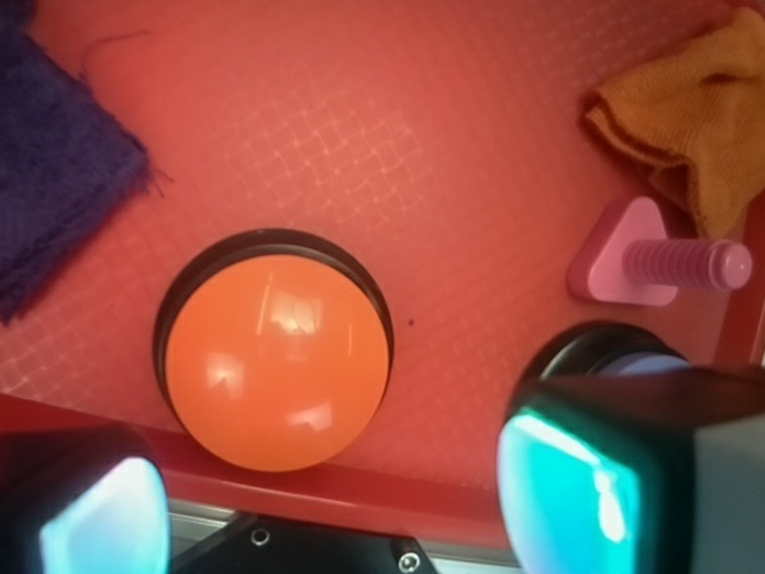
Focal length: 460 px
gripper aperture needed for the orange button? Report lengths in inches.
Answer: Maybe 2.7 in.
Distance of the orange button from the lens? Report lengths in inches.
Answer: It's roughly 5.4 in from the lens.
